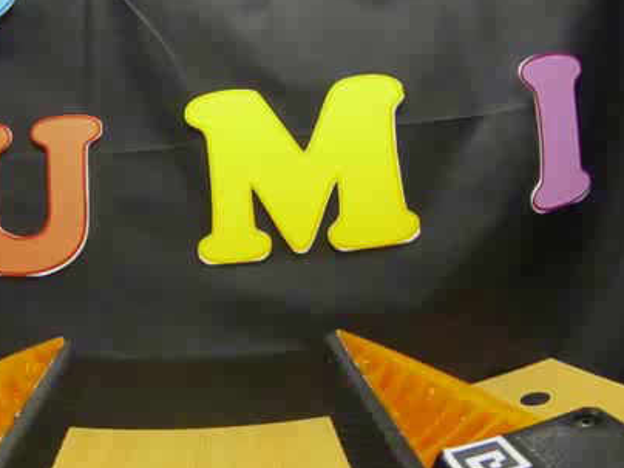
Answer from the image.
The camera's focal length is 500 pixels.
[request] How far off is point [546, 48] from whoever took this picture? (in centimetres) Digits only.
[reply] 71.4
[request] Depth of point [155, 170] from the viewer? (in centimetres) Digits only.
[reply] 70.1
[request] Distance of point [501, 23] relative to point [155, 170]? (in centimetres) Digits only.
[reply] 63.5
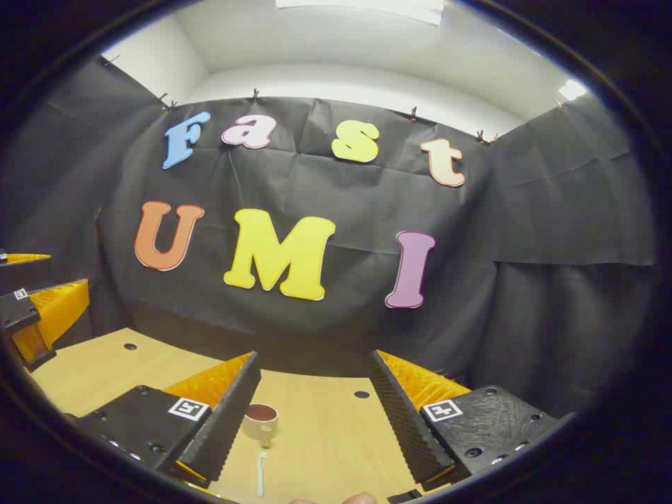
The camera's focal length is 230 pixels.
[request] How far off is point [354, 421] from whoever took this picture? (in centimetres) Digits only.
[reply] 45.1
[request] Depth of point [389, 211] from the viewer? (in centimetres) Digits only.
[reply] 78.7
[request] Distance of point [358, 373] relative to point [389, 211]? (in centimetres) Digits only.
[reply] 69.6
